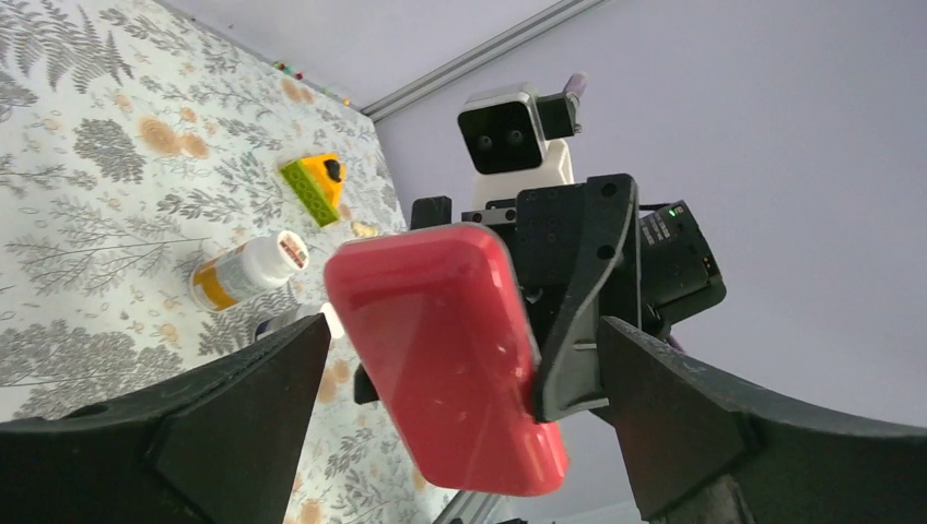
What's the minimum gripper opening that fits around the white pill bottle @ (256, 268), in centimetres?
4.6 cm

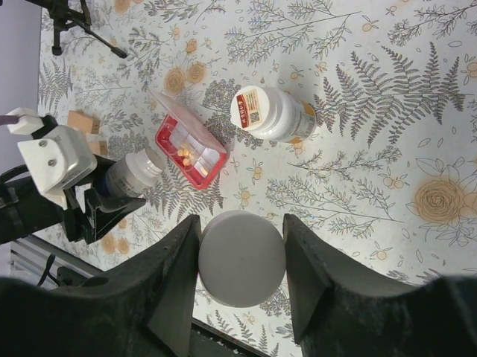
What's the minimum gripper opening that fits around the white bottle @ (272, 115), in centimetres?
4.6 cm

